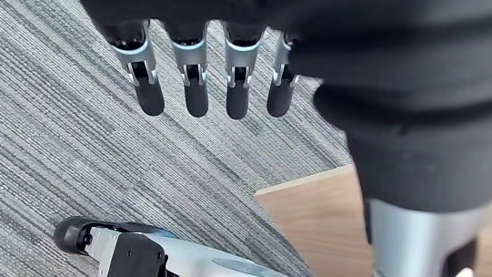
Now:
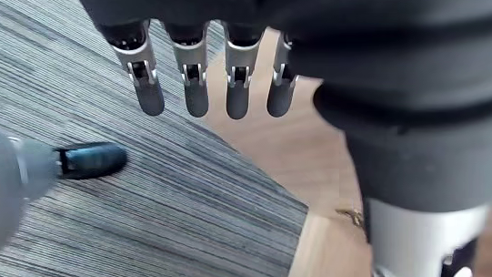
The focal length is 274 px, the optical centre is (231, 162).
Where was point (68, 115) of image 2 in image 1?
[130, 183]
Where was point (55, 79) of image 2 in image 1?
[128, 143]
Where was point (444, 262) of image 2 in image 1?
on the gripper
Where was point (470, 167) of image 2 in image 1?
on the gripper
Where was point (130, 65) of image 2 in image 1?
on the gripper
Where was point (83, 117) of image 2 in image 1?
[144, 188]
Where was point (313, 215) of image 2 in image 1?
out of view
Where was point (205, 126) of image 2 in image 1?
[268, 221]
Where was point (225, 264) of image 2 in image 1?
out of view
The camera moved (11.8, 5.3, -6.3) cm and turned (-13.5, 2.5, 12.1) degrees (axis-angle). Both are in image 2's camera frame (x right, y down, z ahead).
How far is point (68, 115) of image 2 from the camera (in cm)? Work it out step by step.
In image 1: (130, 183)
Lens distortion: small
Corrected for the turn = (130, 183) rotated by (13.5, -2.5, -12.1) degrees = (116, 141)
Disparity in x = 116 - 68 = 48 px
Pixels from centre = 116 - 231 = -115 px
Depth = (focal length * move right - pixels from centre * move ahead) / disparity = (274 * 11.8 - (-115) * (-6.3)) / 48 = (3233.2 - 724.5) / 48 = 2508.7 / 48 = 52.3 cm
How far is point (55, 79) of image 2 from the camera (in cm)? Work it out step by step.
In image 1: (128, 143)
Lens distortion: small
Corrected for the turn = (128, 143) rotated by (13.5, -2.5, -12.1) degrees = (101, 100)
Disparity in x = 101 - 55 = 46 px
Pixels from centre = 101 - 231 = -130 px
Depth = (focal length * move right - pixels from centre * move ahead) / disparity = (274 * 11.8 - (-130) * (-6.3)) / 46 = (3233.2 - 819) / 46 = 2414.2 / 46 = 52.5 cm
